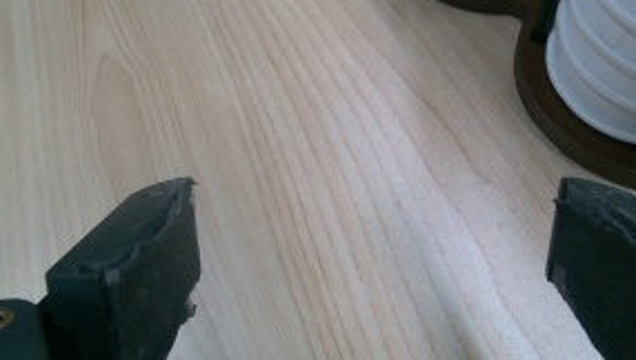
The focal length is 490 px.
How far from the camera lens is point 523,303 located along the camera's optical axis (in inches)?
6.18

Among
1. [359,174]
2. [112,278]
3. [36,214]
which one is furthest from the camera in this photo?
[36,214]

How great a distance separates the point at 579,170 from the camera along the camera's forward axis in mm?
174

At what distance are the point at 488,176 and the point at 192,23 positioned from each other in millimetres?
163

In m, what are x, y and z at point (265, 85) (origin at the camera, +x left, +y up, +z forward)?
(0.023, 0.042, 0.218)

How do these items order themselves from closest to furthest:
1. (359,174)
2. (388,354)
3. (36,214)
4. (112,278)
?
(112,278) → (388,354) → (359,174) → (36,214)

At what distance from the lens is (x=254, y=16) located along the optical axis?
0.239 metres

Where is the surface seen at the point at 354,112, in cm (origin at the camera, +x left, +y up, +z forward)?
(-1.6, 2.8, 20.3)

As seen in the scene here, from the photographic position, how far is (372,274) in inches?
6.72

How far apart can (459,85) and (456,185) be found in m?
0.046

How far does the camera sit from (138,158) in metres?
0.213

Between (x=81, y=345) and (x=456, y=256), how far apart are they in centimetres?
13.0

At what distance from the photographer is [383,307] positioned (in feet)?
0.542

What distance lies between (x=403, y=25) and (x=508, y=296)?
0.419 ft

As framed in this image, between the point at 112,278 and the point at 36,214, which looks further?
the point at 36,214

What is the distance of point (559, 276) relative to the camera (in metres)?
0.091

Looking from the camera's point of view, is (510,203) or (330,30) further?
(330,30)

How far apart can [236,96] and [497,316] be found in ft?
0.459

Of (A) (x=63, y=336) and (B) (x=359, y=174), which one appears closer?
(A) (x=63, y=336)

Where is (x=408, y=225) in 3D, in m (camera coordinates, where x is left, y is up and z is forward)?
(-0.033, -0.017, 0.176)

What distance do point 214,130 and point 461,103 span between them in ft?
0.345

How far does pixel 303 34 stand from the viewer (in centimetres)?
22.8

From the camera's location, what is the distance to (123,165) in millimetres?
213
